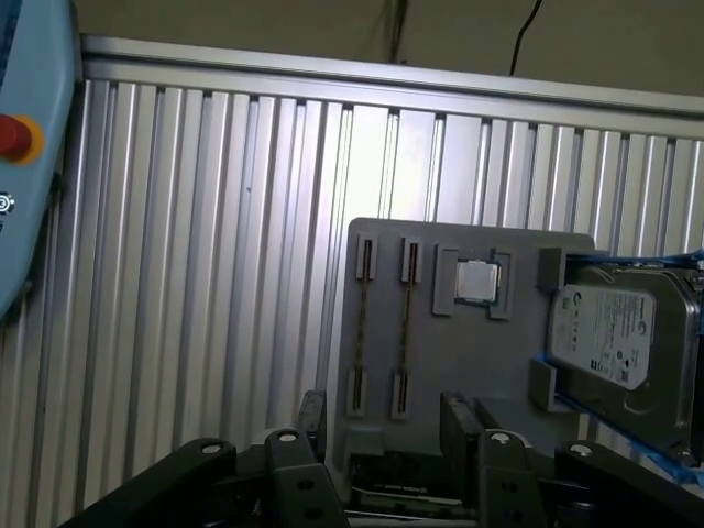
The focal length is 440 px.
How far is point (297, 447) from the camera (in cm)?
10.2
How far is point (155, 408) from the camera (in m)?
0.368
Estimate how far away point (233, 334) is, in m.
0.367
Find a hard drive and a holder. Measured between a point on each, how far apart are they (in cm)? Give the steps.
Hard drive: at (617, 330), depth ~ 27.1 cm
Holder: at (483, 351), depth ~ 36.2 cm
Gap in the image plane ~ 6.5 cm
Depth gap = 36.2 - 27.1 = 9.1 cm
Distance = sqrt(gap in the image plane**2 + depth gap**2) = sqrt(6.5**2 + 9.1**2) = 11.2 cm
